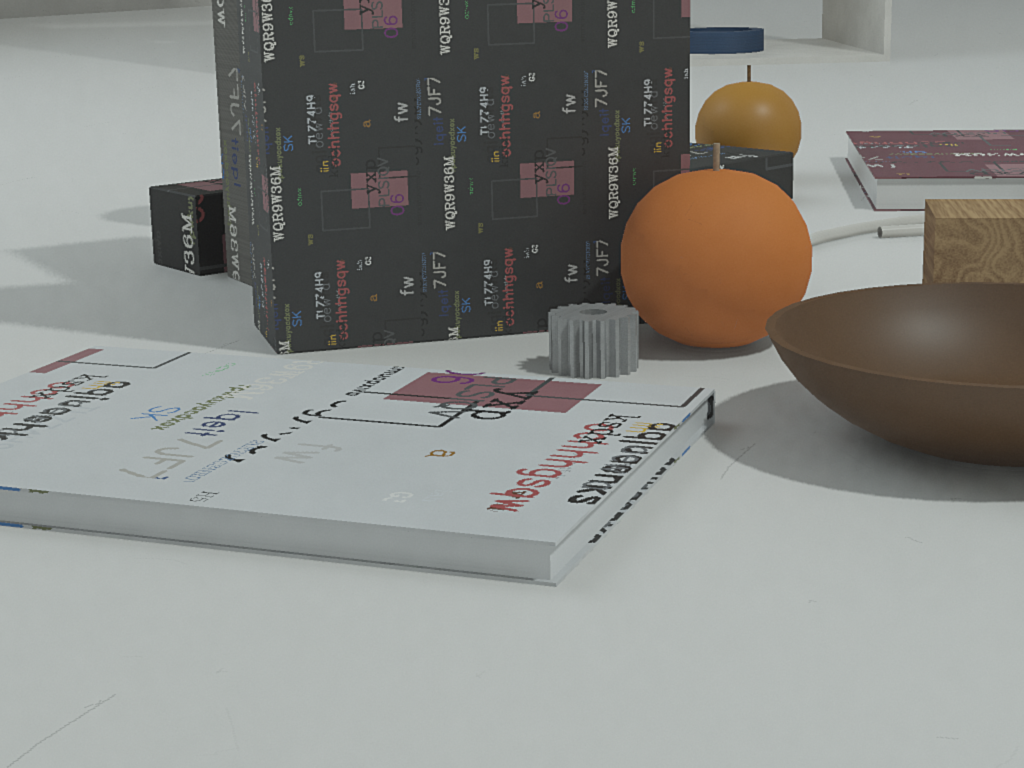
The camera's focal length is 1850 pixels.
The gear at (593, 340) and the spot at pixel (579, 421) sit about 101 mm from each other.
The picture puts the gear at (593, 340) at a depth of 656 mm.
Along the depth axis, the spot at pixel (966, 182) lies beyond the book at (338, 458) by 478 mm.
The z-distance from the camera to the spot at pixel (339, 87) is 687 mm.
Relative to the camera, the spot at pixel (275, 439) sits at a depth of 547 mm.
The spot at pixel (615, 184) is at a depth of 727 mm.
Taking depth into account, the book at (338, 458) and the spot at pixel (339, 87) are 208 mm apart.
